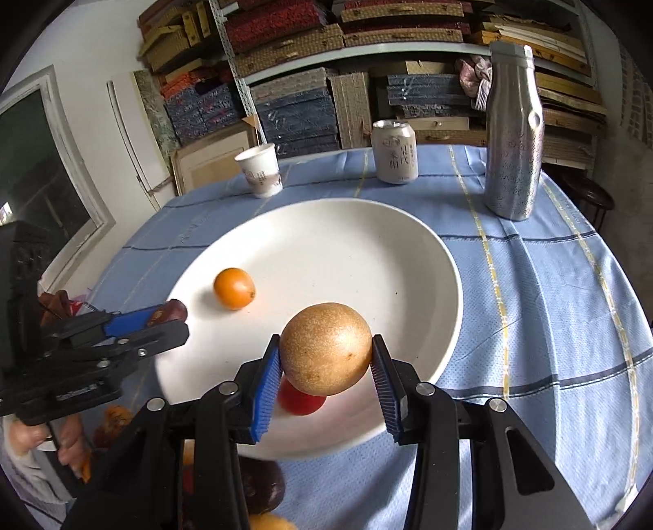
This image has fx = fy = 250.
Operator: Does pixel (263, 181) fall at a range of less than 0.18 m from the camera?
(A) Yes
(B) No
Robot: (B) No
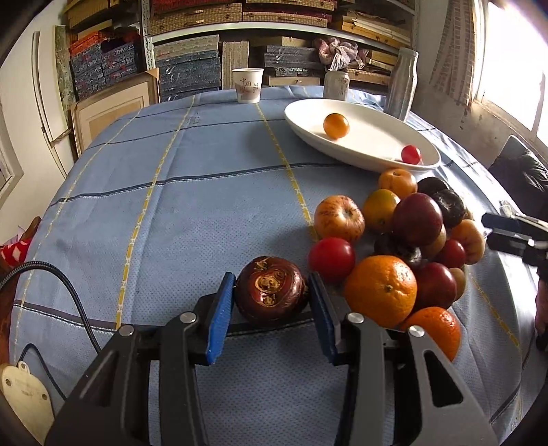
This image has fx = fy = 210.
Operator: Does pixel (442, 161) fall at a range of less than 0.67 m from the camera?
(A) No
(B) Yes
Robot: (B) Yes
